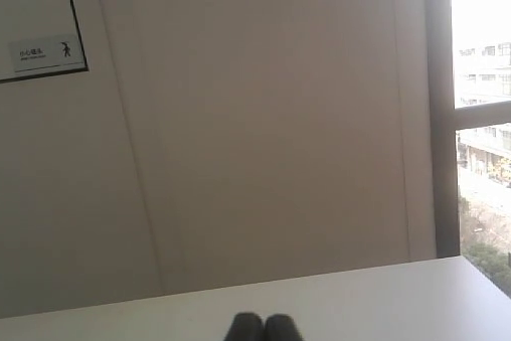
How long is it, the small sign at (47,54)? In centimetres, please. Approximately 12.9 centimetres.
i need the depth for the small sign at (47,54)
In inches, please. About 36.3 inches.
